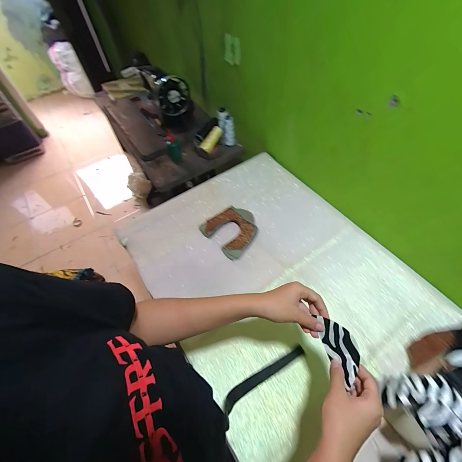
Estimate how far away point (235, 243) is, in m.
0.721
